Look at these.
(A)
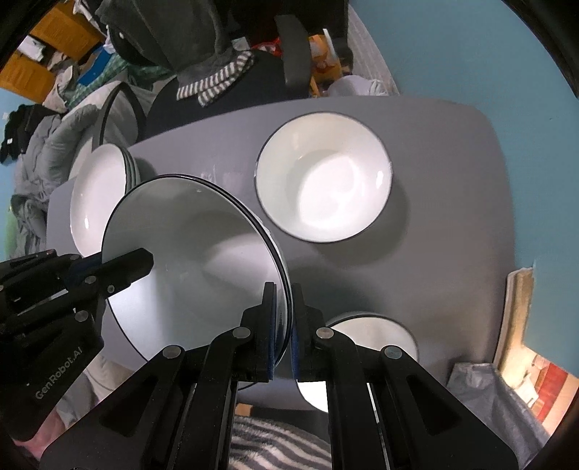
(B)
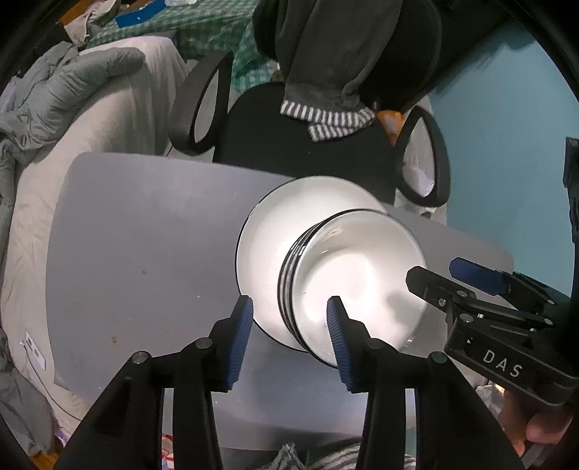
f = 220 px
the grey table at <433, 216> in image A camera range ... 198 millimeters
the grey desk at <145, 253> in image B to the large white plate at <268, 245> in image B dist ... 143 millimeters
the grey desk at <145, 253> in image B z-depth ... 214 millimeters
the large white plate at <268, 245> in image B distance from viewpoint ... 203 millimeters
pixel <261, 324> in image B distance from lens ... 184 millimeters
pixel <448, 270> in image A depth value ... 192 millimeters
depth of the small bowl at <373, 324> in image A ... 153 millimeters
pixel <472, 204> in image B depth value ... 538 millimeters
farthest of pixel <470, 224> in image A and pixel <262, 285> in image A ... Pixel <470, 224> in image A
